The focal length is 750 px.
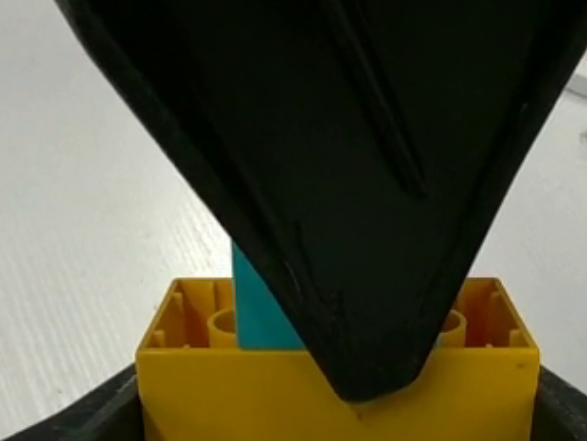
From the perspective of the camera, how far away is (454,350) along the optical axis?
11.6 centimetres

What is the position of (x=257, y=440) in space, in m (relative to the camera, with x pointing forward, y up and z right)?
(0.121, -0.036, -0.006)

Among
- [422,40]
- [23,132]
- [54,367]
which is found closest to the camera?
[422,40]

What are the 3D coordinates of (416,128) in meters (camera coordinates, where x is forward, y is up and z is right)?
(0.089, 0.011, 0.015)

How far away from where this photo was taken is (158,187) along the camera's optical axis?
368 mm

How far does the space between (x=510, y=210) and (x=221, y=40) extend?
1.112 ft

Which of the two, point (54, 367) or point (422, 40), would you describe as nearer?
point (422, 40)

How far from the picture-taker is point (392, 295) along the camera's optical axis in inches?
4.05

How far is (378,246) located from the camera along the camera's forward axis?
9.8 cm

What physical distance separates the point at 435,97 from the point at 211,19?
2.7 centimetres

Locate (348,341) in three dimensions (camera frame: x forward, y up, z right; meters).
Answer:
(0.106, -0.017, 0.008)

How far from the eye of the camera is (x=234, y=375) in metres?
0.117

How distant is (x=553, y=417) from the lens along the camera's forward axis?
10.7 centimetres

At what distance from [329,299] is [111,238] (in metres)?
0.264

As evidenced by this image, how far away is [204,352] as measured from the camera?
4.62 inches

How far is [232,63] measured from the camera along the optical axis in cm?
8.1

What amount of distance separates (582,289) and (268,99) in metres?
0.334

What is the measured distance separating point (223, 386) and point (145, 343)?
1.5 centimetres

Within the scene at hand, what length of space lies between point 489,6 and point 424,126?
15mm

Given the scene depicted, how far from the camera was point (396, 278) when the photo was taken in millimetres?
101

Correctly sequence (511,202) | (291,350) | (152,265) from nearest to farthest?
(291,350) → (152,265) → (511,202)

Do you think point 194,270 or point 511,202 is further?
point 511,202

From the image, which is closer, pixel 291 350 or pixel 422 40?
pixel 422 40
